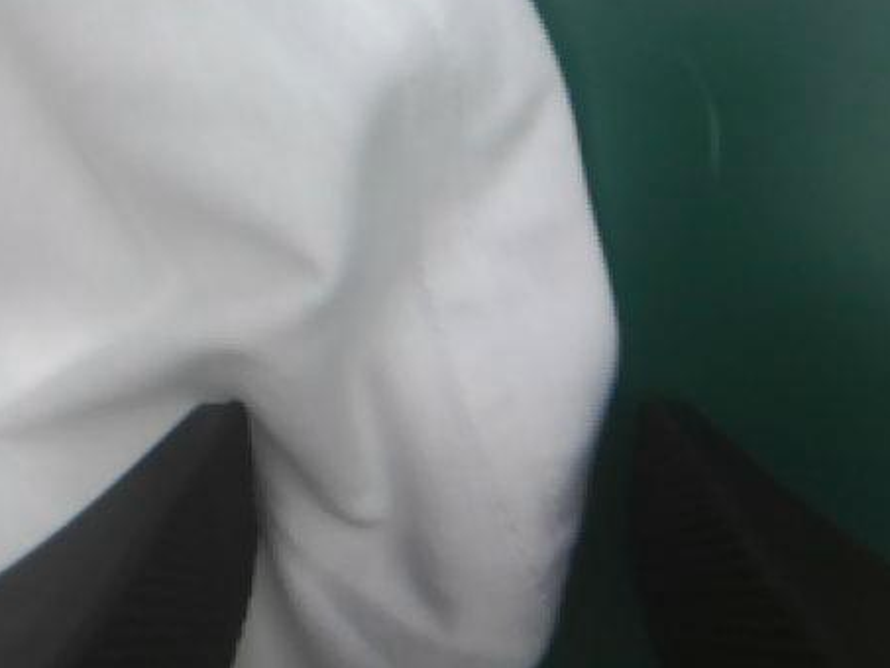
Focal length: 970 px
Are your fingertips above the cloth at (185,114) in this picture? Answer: No.
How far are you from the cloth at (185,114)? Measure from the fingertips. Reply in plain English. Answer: About 2.1 in straight-line.
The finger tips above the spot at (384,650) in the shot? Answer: Yes.
